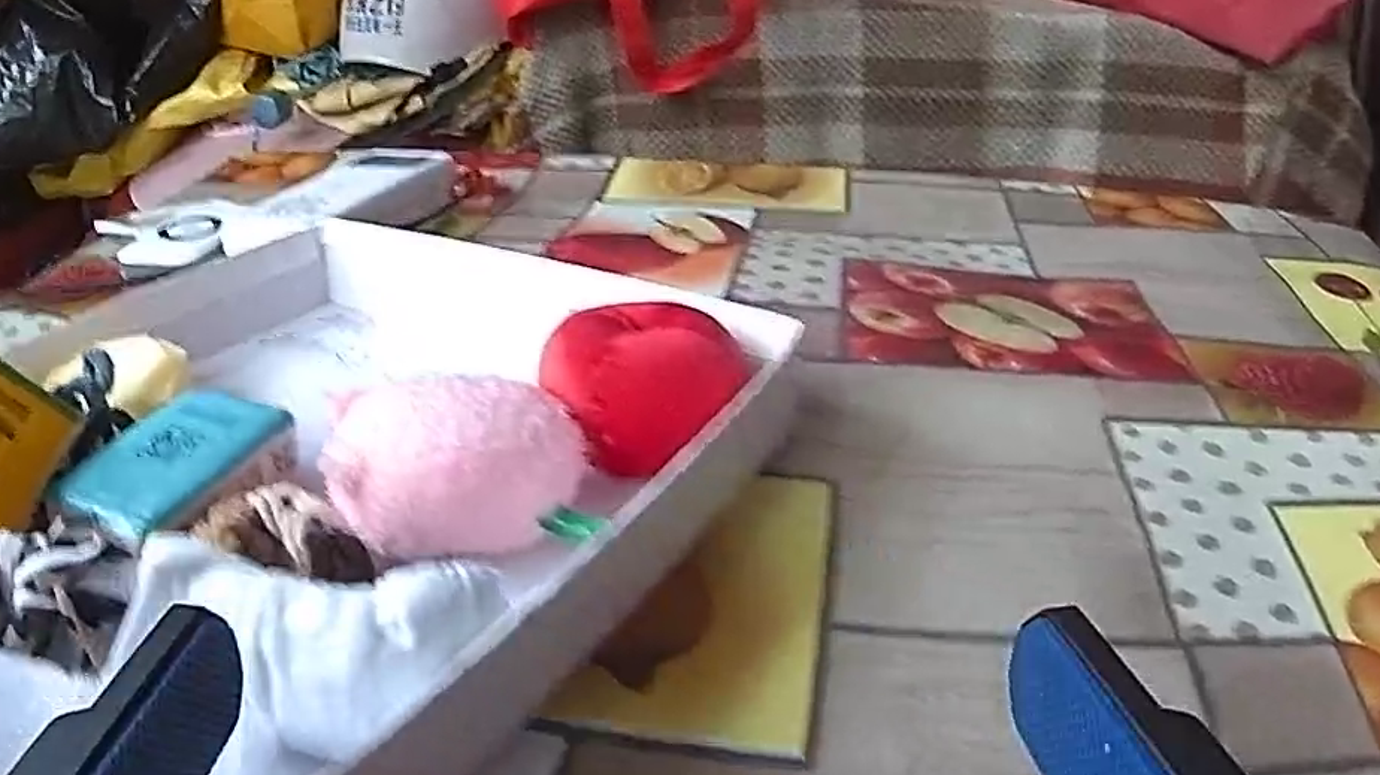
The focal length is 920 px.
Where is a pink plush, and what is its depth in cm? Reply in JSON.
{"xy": [456, 460], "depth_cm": 24.0}
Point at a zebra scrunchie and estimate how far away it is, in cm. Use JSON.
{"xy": [32, 589], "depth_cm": 18.7}
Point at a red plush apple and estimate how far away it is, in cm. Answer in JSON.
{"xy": [659, 380], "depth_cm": 27.5}
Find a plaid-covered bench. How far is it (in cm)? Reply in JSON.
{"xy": [934, 79], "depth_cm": 68.1}
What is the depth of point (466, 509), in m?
0.239
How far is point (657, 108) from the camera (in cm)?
75.6
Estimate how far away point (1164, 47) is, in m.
0.592
